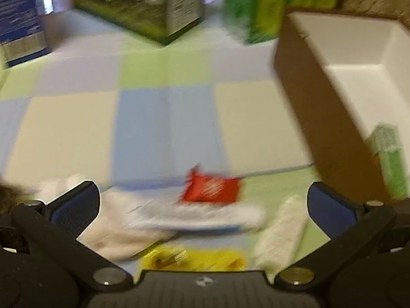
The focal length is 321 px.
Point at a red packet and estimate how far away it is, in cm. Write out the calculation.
Location: (210, 189)
Edge pixels: (185, 183), (239, 198)
Size in the image = √((239 - 185)² + (198 - 183)²) = 56 px
True size ≈ 6.4 cm
Depth = focal length · true size / size in the image = 321 · 6.4 / 56 = 36.7 cm
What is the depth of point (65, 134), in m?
0.412
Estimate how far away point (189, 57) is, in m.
0.553
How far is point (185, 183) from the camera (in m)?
0.374
